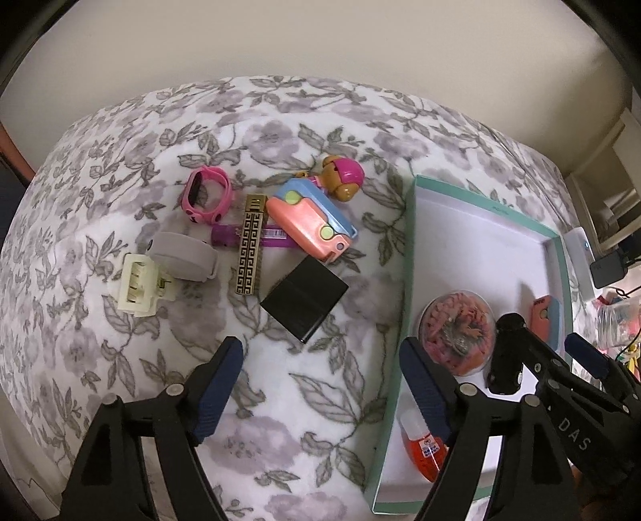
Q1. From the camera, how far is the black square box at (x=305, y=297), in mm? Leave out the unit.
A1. 167

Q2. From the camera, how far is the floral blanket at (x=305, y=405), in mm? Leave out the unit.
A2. 170

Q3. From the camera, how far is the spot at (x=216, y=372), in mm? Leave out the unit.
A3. 82

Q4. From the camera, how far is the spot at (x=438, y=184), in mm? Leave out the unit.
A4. 210

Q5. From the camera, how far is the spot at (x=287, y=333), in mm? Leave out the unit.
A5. 188

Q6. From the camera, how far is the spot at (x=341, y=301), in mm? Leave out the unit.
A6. 198

